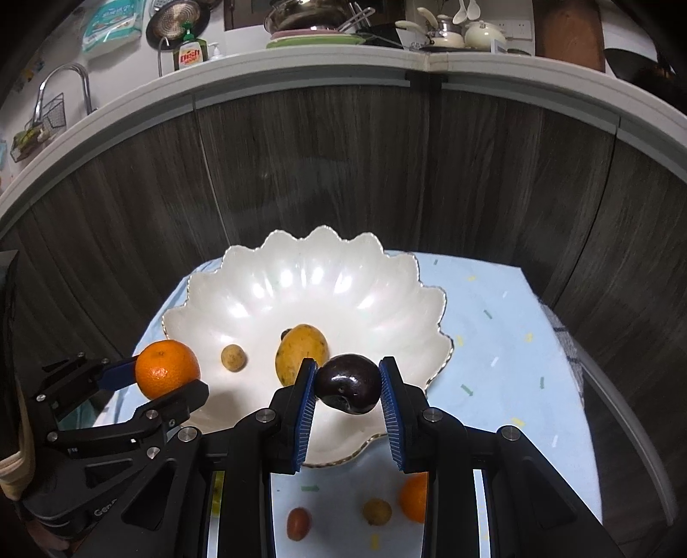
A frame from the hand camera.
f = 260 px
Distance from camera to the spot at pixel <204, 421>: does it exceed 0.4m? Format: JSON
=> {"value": false}
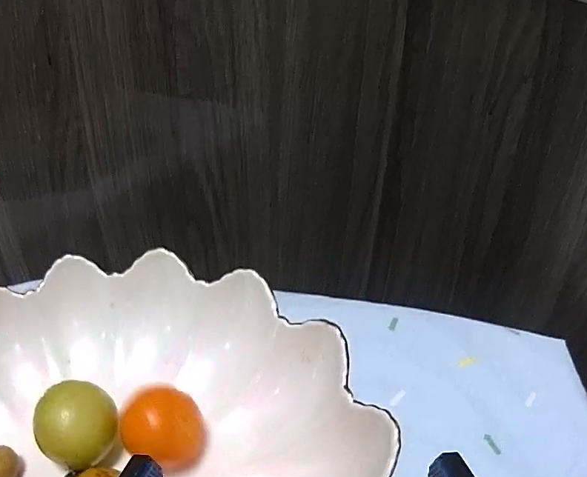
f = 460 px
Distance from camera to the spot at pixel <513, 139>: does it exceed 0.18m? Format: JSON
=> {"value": true}
